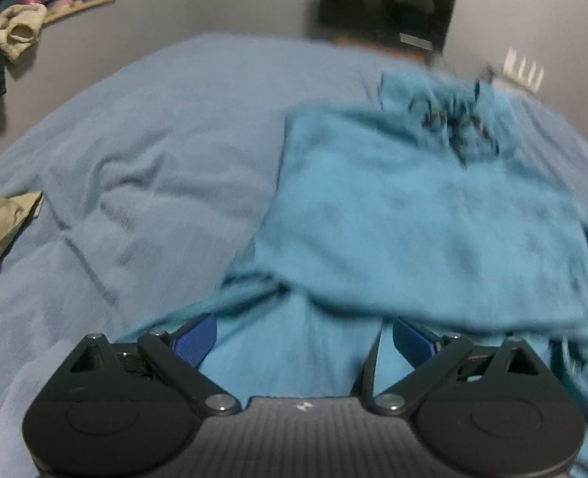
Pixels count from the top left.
**Question:** Report the depth value at the light blue blanket at pixel (x=143, y=165). (Unit: centimetres) Tell me briefly.
**Answer:** The camera is 33.6 centimeters from the light blue blanket at pixel (x=143, y=165).

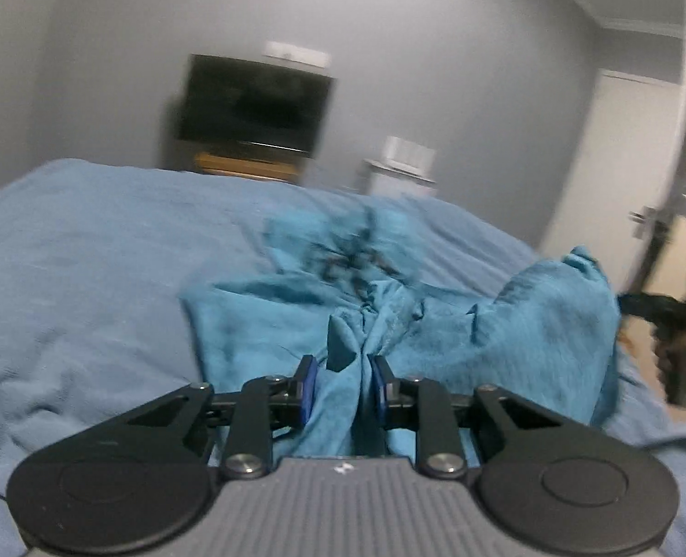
**Question:** Report the depth value at the surface at (x=96, y=337). (Unit: centimetres) Tell me briefly.
**Answer:** The camera is 34.2 centimeters from the surface at (x=96, y=337).

